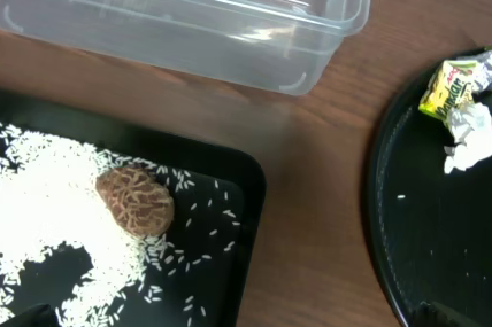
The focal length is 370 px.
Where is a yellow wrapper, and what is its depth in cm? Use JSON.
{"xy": [448, 92], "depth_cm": 32.4}
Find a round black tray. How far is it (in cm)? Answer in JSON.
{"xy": [487, 235], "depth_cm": 31.2}
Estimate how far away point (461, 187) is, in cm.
32.4
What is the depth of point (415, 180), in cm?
32.0
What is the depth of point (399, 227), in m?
0.30
